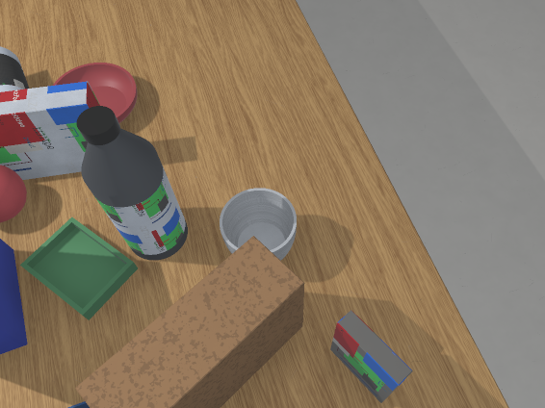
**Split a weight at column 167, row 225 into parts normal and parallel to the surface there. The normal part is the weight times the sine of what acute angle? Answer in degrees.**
0°

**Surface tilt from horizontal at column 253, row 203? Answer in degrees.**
83°

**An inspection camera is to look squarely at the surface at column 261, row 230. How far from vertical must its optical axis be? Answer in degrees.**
0°

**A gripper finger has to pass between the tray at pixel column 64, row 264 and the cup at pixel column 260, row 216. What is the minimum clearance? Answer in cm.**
10 cm

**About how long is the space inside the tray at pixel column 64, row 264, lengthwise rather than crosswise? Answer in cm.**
9 cm

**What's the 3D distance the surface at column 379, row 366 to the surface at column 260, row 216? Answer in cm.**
23 cm

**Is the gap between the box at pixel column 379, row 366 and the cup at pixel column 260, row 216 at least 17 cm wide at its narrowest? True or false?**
false

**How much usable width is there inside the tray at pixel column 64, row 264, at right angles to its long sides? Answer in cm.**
6 cm

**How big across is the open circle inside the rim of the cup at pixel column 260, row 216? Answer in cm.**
7 cm

